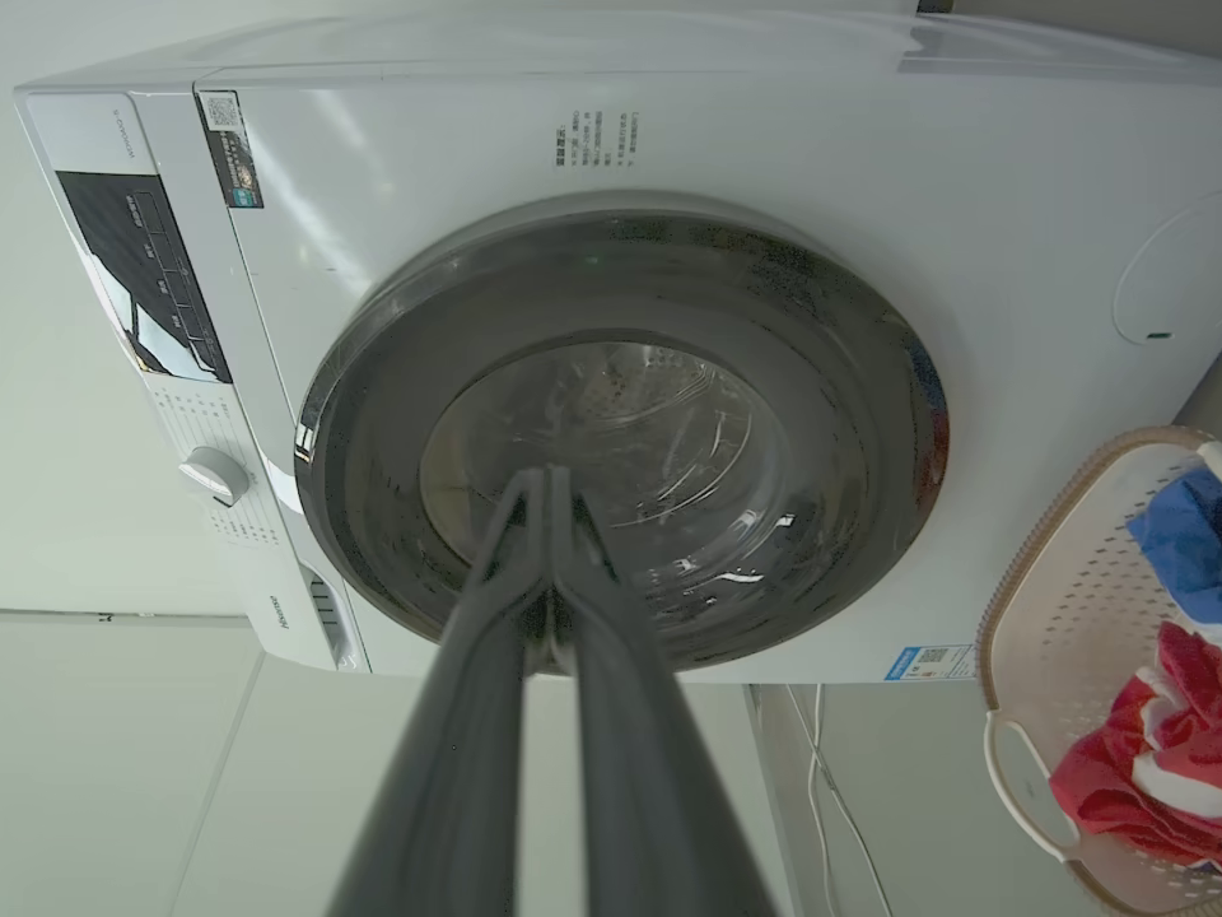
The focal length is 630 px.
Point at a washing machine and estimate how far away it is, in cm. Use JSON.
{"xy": [789, 265], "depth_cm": 34.9}
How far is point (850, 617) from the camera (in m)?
0.62
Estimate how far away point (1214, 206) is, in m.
0.37
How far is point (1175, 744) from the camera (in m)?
0.39
